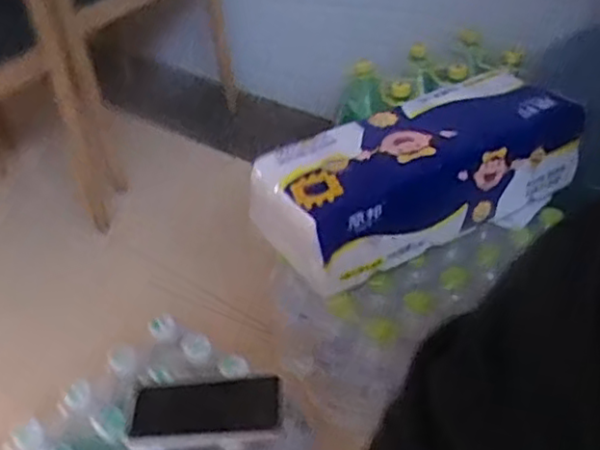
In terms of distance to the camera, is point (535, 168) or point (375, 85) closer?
point (535, 168)

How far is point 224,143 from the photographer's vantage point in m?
1.874

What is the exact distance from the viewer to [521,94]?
926 millimetres

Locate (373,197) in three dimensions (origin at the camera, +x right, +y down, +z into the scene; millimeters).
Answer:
(86, -33, 804)

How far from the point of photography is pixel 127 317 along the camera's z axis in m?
1.304

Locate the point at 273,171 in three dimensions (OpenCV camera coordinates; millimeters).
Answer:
(-33, -69, 881)

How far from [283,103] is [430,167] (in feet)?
2.930

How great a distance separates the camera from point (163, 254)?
1.339m

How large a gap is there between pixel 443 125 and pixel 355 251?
213 millimetres

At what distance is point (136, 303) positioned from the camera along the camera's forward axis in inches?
51.63

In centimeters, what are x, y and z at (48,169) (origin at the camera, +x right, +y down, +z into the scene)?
(-49.4, -11.0, 135.1)

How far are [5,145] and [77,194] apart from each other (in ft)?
1.163

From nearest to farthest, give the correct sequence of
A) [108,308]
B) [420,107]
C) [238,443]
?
[238,443] → [420,107] → [108,308]

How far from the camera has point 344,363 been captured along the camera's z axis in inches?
34.17

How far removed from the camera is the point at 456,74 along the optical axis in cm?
110.6

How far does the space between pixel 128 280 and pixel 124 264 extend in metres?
0.035

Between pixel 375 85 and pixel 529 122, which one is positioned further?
pixel 375 85

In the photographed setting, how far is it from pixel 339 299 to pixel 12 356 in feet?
2.338

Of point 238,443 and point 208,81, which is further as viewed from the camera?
point 208,81

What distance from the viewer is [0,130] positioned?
1566 millimetres

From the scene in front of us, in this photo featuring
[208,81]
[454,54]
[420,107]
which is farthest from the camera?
[208,81]

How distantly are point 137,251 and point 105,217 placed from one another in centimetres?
10.1

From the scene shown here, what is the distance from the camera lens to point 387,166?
2.767 feet
